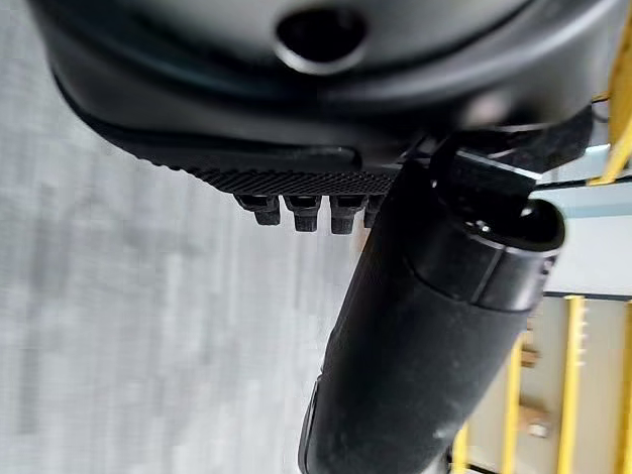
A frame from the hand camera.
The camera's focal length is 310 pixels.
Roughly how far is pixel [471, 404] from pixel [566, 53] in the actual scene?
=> 7.4 centimeters
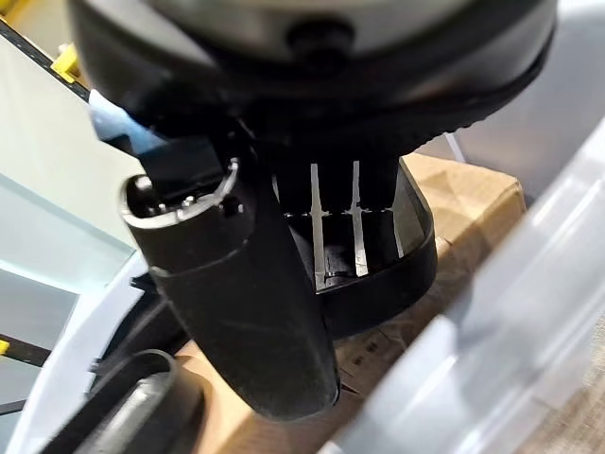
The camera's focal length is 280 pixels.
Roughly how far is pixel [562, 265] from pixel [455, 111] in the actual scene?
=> 9.0 centimeters
